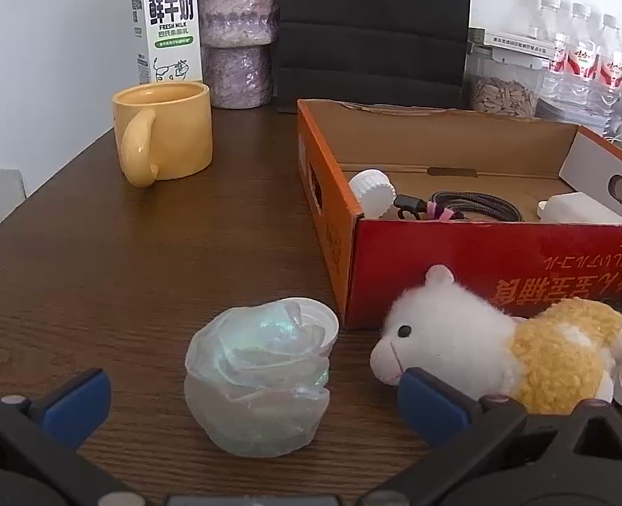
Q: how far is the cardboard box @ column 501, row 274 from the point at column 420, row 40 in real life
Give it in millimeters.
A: 424 mm.
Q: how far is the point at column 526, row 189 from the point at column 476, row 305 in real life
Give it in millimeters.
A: 298 mm.
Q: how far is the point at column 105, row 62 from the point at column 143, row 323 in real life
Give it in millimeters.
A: 624 mm.
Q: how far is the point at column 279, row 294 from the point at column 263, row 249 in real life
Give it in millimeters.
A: 52 mm.
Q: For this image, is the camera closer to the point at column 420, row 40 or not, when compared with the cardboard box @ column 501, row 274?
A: No.
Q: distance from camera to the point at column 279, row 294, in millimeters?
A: 276 mm.
